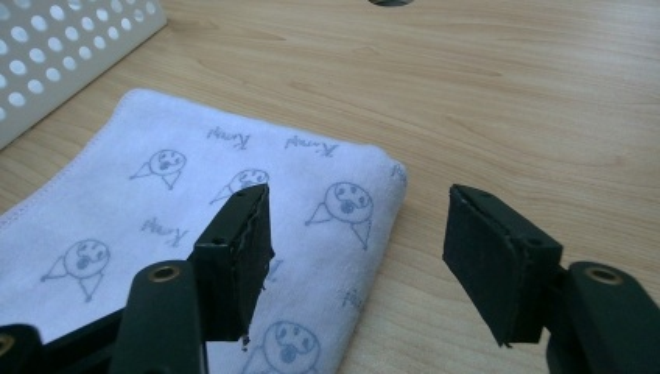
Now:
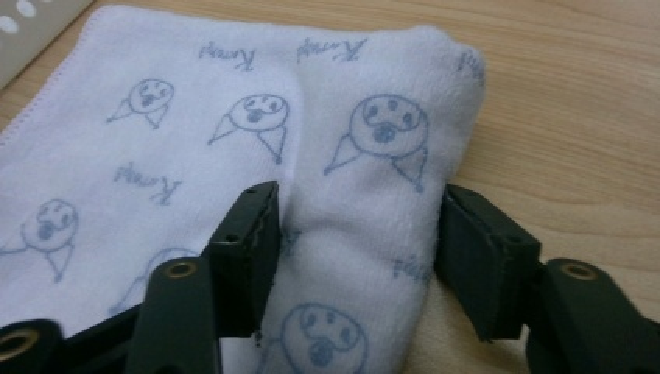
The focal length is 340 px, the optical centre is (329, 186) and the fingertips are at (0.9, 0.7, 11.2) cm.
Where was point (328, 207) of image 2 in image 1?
[306, 250]
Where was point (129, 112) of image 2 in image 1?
[149, 173]
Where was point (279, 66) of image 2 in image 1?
[268, 149]
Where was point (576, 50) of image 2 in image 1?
[469, 158]
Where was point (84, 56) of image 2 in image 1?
[116, 127]
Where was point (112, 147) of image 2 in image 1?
[136, 200]
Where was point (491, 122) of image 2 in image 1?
[411, 203]
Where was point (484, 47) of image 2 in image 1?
[412, 149]
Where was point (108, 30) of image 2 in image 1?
[136, 108]
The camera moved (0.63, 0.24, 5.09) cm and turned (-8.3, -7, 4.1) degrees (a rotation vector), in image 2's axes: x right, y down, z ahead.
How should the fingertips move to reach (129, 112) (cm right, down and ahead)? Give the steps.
In image 1: (149, 173)
Lens distortion: small
Corrected for the turn = (149, 173) rotated by (8.3, 7, -4.1) degrees = (195, 136)
Disparity in x = 195 − 129 = 66 px
Pixels from centre = 195 − 329 = -134 px
Depth = (focal length × move right − pixels from centre × move ahead) / disparity = (340 × 0.63 − (-134) × 5.09) / 66 = (214.2 − (-682.06)) / 66 = 896.26 / 66 = 13.6 cm
Right of the camera = (x − centre x) × depth / focal length = (129 − 329) × 13.6 / 340 = -8.0 cm
Down from the camera = (y − centre y) × depth / focal length = (112 − 186) × 13.6 / 340 = -3.0 cm
Offset = (right, down, depth) − fingertips = (-8.0, -3.0, 13.6) − (0.9, 0.7, 11.2) = (-8.9, -3.7, 2.4) cm
Between the fingers? no
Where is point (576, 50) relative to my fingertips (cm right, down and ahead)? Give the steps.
In image 1: (469, 158)
Lens distortion: small
Corrected for the turn = (469, 158) rotated by (8.3, 7, -4.1) degrees = (520, 92)
Disparity in x = 520 − 576 = -56 px
Pixels from centre = 520 − 329 = 191 px
Depth = (focal length × move right − pixels from centre × move ahead) / disparity = (340 × 0.63 − 191 × 5.09) / (-56) = (214.2 − 972.19) / (-56) = -757.99 / (-56) = 13.5 cm
Right of the camera = (x − centre x) × depth / focal length = (576 − 329) × 13.5 / 340 = 9.8 cm
Down from the camera = (y − centre y) × depth / focal length = (50 − 186) × 13.5 / 340 = -5.4 cm
Offset = (right, down, depth) − fingertips = (9.8, -5.4, 13.5) − (0.9, 0.7, 11.2) = (8.9, -6.1, 2.3) cm
Between the fingers? no
